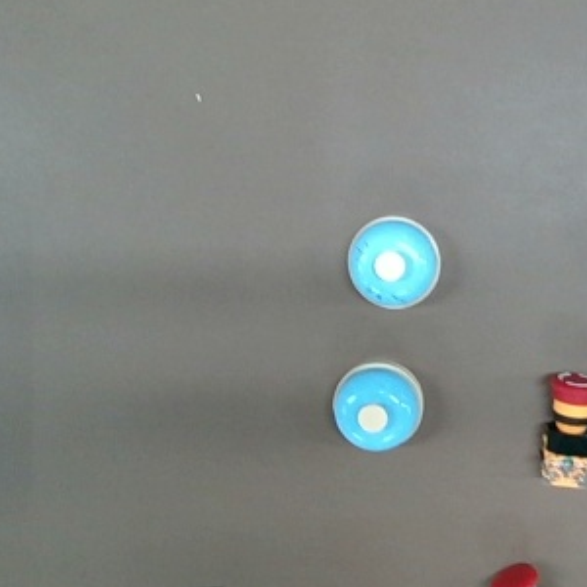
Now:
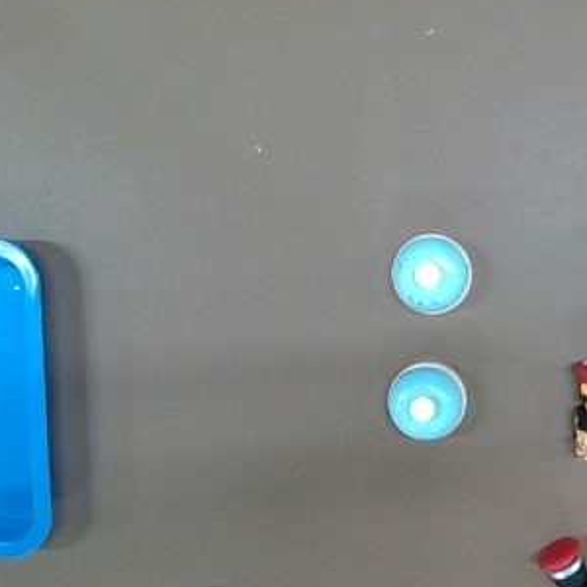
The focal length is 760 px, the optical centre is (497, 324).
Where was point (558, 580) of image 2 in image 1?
out of view
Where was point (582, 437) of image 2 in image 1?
[550, 459]
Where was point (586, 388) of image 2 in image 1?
[559, 405]
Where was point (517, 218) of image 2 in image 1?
[497, 205]
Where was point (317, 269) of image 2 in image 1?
[260, 244]
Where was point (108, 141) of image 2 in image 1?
[13, 70]
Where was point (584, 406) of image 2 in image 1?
[555, 424]
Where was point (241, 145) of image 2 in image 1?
[178, 91]
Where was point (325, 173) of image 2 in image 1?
[277, 133]
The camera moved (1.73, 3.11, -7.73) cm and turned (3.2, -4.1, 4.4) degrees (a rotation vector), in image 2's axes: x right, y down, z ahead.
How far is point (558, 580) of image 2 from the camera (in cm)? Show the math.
In image 1: out of view, so can't triangulate
Depth ≈ 60.9 cm
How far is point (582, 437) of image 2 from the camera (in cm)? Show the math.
In image 1: (550, 459)
Lens distortion: small
Without the rotation = (550, 459) rotated by (-3.2, 4.1, -4.4) degrees = (618, 498)
Disparity in y = 498 − 437 = 61 px
Pixels from centre = 498 − 324 = 174 px
Depth = (focal length × move down − pixels from centre × move ahead) ÷ disparity = (760 × 3.11 − 174 × (-7.73)) ÷ 61 = (2363.6 − (-1345.02)) ÷ 61 = 3708.62 ÷ 61 = 60.8 cm
